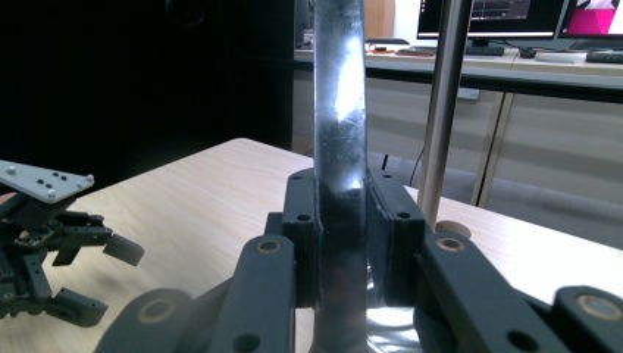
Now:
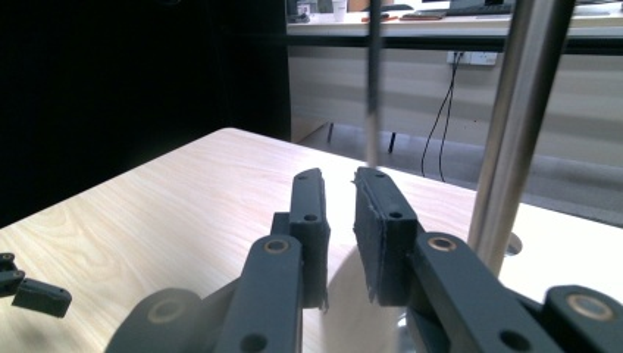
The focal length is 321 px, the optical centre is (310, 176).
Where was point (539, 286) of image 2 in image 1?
hidden
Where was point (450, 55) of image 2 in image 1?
hidden
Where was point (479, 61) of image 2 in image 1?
[464, 95]
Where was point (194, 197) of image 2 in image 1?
[217, 190]
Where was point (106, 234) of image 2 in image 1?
[147, 213]
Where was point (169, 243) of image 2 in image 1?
[200, 222]
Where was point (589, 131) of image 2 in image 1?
[557, 162]
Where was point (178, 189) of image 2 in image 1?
[203, 183]
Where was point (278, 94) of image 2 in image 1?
[281, 113]
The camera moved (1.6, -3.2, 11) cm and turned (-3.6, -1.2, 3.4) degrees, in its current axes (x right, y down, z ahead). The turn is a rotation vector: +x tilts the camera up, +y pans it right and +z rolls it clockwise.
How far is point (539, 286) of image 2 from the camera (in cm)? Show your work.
Same point in image 1: hidden, so can't triangulate
Estimated depth ≈ 28.6 cm
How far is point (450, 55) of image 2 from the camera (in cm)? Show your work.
Same point in image 1: hidden, so can't triangulate
Estimated depth ≈ 119.2 cm
